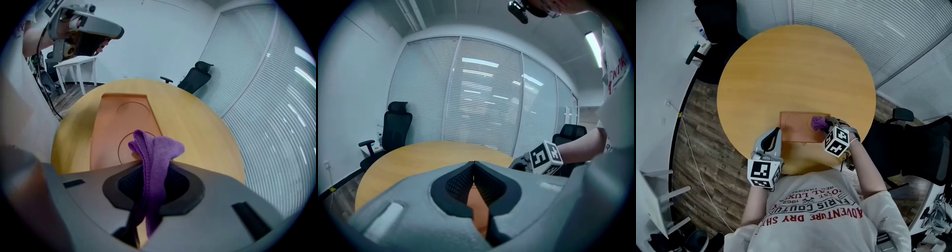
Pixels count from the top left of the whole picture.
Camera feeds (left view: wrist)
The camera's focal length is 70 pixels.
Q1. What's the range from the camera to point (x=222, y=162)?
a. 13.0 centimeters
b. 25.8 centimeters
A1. b

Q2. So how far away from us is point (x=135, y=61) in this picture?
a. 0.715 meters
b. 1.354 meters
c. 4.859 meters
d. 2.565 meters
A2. b

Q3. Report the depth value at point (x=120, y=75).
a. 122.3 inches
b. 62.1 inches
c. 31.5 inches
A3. b

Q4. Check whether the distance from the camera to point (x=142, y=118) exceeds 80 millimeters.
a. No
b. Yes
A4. b

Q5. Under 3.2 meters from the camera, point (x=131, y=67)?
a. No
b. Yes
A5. b

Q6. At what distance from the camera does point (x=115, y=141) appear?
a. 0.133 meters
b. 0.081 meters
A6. a

